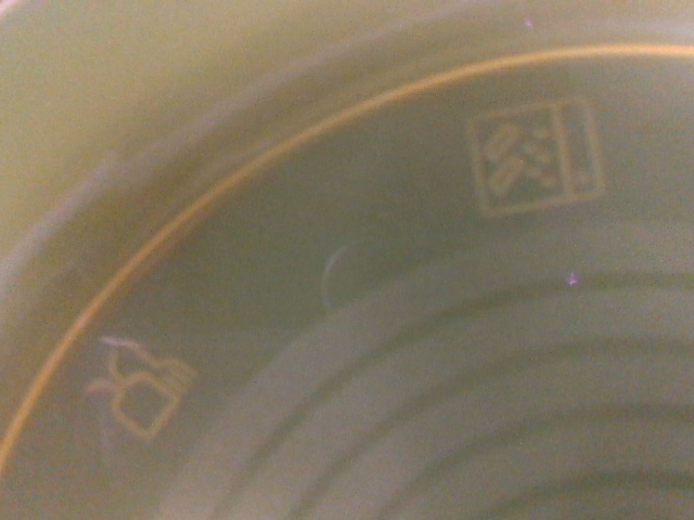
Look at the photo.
Depth of pixel (x=508, y=490) from the viewer? about 6.9 centimetres
How far does pixel (x=383, y=172) lie from the point of view of this shot? about 7.0 centimetres
How far away from the viewer does pixel (x=264, y=465) sit? about 7.0 centimetres
